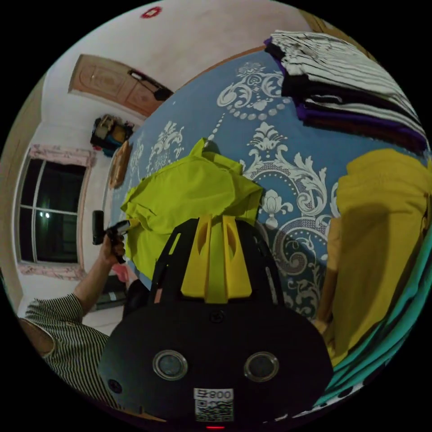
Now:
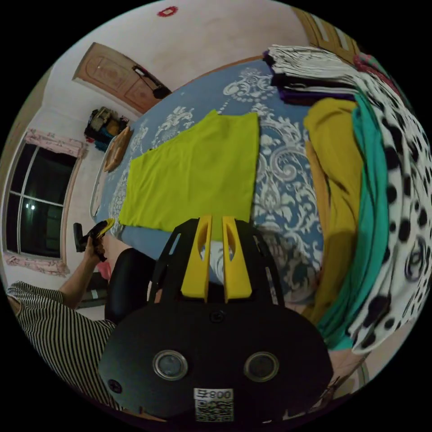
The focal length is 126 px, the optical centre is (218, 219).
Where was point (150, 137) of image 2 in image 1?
[145, 160]
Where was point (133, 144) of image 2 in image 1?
[132, 164]
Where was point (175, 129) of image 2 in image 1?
[166, 156]
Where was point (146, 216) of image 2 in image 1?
[146, 262]
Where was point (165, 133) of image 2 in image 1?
[157, 159]
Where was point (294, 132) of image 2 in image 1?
[316, 190]
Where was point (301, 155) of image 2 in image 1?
[320, 238]
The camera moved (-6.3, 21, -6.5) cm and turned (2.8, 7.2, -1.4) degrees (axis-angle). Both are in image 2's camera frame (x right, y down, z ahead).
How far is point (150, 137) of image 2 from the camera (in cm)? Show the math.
In image 1: (145, 160)
Lens distortion: too large to triangulate
Estimated depth ~ 67.7 cm
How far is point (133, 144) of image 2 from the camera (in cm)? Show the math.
In image 1: (132, 164)
Lens distortion: too large to triangulate
Estimated depth ~ 83.2 cm
